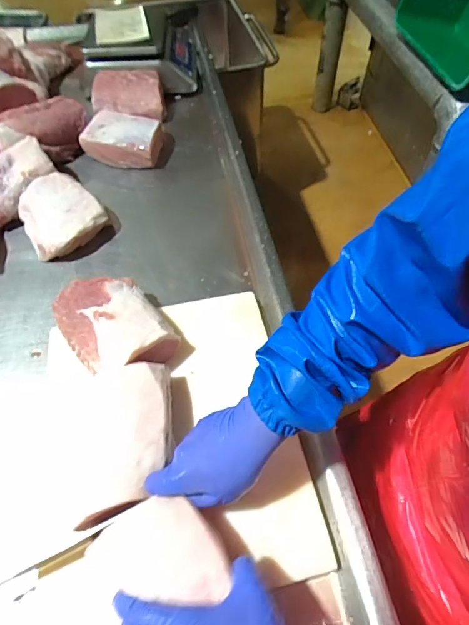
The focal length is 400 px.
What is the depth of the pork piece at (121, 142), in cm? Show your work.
Opposite edges: (81, 132), (161, 148)
Actual size ≈ 17.3 cm
Apparent size = √((161 − 81)² + (148 − 132)²) = 82 px
Depth = focal length × actual size / apparent size = 400 × 17.3 / 82 = 84.4 cm
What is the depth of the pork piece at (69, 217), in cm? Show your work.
Opposite edges: (33, 248), (103, 206)
Actual size ≈ 14.3 cm
Apparent size = √((103 − 33)² + (248 − 206)²) = 82 px
Depth = focal length × actual size / apparent size = 400 × 14.3 / 82 = 69.8 cm
